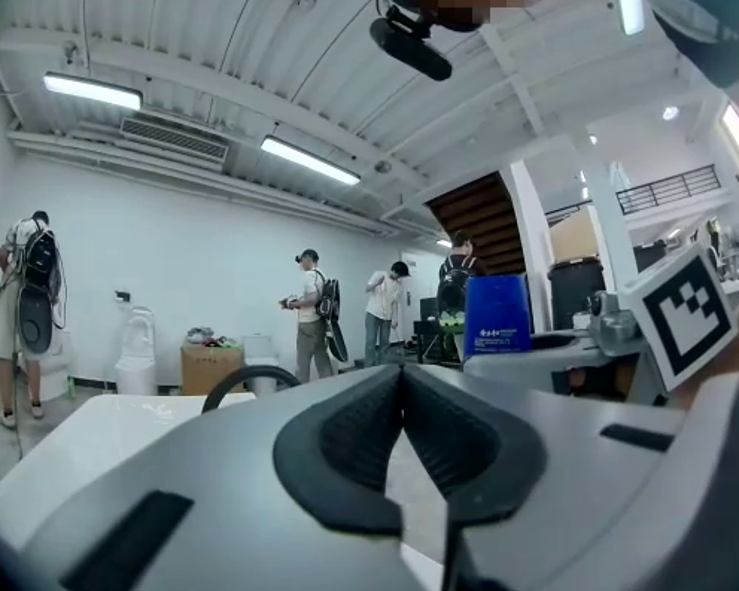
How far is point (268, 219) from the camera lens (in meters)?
2.919

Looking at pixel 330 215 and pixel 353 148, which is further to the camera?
pixel 330 215

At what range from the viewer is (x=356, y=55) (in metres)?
1.116

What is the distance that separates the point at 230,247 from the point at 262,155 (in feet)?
3.947

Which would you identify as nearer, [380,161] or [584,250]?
[380,161]

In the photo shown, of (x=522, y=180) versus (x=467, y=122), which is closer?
(x=467, y=122)

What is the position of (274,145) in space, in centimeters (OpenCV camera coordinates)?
(-90.5, -132.6, 170.7)

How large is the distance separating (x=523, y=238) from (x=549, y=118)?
4.537 feet

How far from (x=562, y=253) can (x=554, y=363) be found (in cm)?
403.1

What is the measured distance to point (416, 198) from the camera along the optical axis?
295.1 cm

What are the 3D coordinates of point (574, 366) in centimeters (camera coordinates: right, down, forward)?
(13.4, 5.4, 11.4)

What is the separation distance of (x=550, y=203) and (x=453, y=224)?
401.9cm

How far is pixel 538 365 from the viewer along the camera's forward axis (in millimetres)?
126

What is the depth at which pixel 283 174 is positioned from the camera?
268.9cm

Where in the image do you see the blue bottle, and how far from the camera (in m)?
(498, 317), 0.170 m

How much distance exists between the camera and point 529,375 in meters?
0.129

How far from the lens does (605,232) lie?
125.3cm

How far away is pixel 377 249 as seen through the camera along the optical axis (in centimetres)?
418.9
